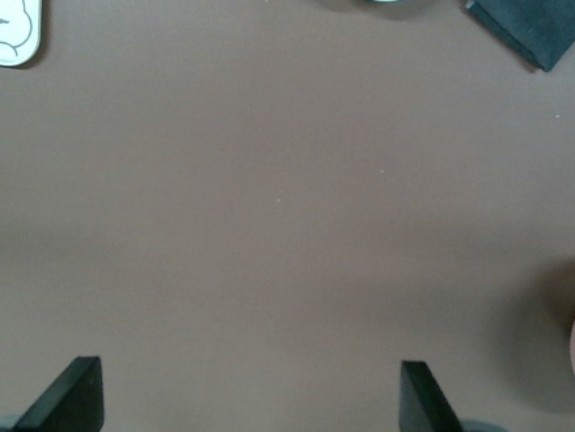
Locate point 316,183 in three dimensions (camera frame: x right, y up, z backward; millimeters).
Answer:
(31, 36, -553)

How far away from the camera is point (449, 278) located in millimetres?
576

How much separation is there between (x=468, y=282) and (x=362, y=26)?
0.305m

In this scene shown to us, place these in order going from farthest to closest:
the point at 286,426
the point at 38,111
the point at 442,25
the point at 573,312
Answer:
the point at 286,426
the point at 573,312
the point at 38,111
the point at 442,25

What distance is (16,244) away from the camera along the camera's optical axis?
1.903ft

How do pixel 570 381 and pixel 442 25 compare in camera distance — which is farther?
pixel 570 381

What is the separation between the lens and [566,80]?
518 mm

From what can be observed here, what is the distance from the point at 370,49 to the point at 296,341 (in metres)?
0.338

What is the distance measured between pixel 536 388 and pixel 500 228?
0.670 feet

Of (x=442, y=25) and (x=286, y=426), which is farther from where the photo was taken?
(x=286, y=426)

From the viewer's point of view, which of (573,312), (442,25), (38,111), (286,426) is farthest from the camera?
(286,426)

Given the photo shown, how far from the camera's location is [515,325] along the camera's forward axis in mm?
588

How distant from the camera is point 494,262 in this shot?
57.0 centimetres

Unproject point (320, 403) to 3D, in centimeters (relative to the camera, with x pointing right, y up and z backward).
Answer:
(3.9, -22.5, -62.0)

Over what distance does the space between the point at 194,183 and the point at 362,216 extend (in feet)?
0.616

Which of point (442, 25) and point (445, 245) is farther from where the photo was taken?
point (445, 245)

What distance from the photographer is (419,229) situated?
1.845 feet

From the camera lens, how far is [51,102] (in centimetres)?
53.8

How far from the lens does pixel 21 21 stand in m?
0.514

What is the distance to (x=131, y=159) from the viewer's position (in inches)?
21.71

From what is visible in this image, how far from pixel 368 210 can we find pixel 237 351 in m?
0.227

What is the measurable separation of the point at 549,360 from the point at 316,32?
461 mm

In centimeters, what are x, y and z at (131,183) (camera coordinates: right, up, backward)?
(-17.2, 3.6, -55.8)
